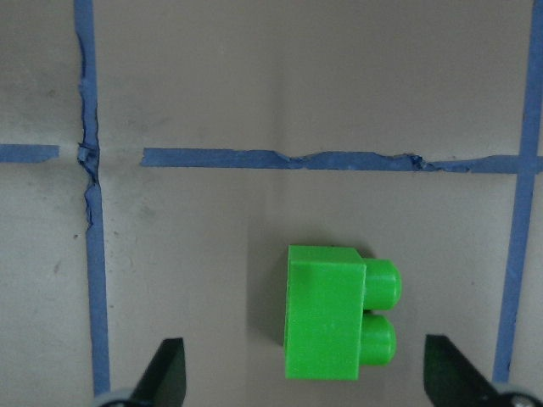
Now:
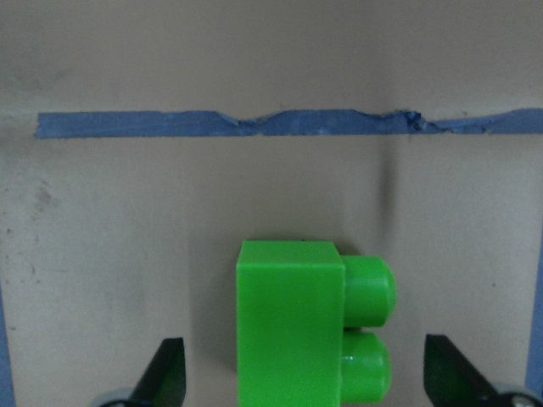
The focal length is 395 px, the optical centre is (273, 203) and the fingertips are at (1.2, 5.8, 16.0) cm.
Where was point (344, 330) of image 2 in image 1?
[363, 313]
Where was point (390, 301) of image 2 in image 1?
[396, 292]
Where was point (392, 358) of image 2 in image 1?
[396, 336]
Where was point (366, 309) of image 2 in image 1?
[379, 298]
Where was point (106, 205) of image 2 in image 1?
[189, 216]
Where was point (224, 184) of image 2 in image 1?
[277, 203]
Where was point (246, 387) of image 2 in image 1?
[292, 352]
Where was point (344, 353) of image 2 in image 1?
[363, 329]
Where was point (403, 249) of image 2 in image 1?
[407, 255]
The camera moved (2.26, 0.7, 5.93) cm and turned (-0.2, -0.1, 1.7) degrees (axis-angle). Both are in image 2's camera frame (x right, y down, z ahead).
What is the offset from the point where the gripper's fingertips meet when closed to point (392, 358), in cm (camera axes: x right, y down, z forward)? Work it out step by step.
Same point in image 1: (396, 336)
Lens distortion: small
Corrected for the turn = (396, 336) rotated by (0.2, 0.1, -1.7) degrees = (400, 331)
Parallax in y = 331 − 358 = -27 px
Pixels from centre = 331 − 203 = 128 px
Depth = (focal length × move down − pixels from centre × move ahead) ÷ parallax = (395 × 0.7 − 128 × 5.93) ÷ (-27) = (276.5 − 759.04) ÷ (-27) = -482.54 ÷ (-27) = 17.9 cm
Right of the camera = (x − centre x) × depth ÷ focal length = (392 − 273) × 17.9 ÷ 395 = 5.4 cm
Down from the camera = (y − centre y) × depth ÷ focal length = (358 − 203) × 17.9 ÷ 395 = 7.0 cm
Offset = (right, down, depth) − fingertips = (5.4, 7.0, 17.9) − (1.2, 5.8, 16.0) = (4.2, 1.2, 1.9) cm
Is that point where the fingertips would close? no
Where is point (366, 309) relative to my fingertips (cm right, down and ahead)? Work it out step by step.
Same point in image 1: (379, 298)
Lens distortion: small
Corrected for the turn = (379, 298) rotated by (0.2, 0.1, -1.7) degrees = (382, 293)
Parallax in x = 382 − 366 = 16 px
Pixels from centre = 382 − 273 = 109 px
Depth = (focal length × move right − pixels from centre × move ahead) ÷ parallax = (395 × 2.26 − 109 × 5.93) ÷ 16 = (892.7 − 646.37) ÷ 16 = 246.33 ÷ 16 = 15.4 cm
Right of the camera = (x − centre x) × depth ÷ focal length = (366 − 273) × 15.4 ÷ 395 = 3.6 cm
Down from the camera = (y − centre y) × depth ÷ focal length = (309 − 203) × 15.4 ÷ 395 = 4.1 cm
Offset = (right, down, depth) − fingertips = (3.6, 4.1, 15.4) − (1.2, 5.8, 16.0) = (2.4, -1.7, -0.6) cm
Is that point where the fingertips would close? maybe
